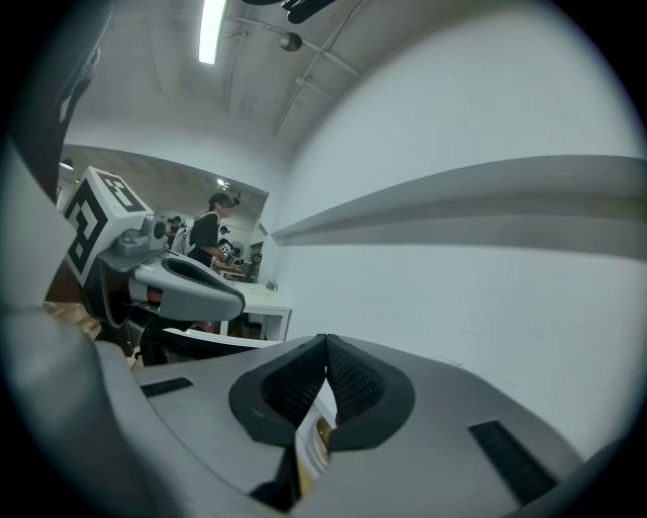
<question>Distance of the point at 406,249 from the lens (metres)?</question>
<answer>Roughly 0.535 m.</answer>
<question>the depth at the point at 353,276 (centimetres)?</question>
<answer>The point at 353,276 sits about 75.6 cm away.</answer>
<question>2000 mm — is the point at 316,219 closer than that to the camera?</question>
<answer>Yes.</answer>
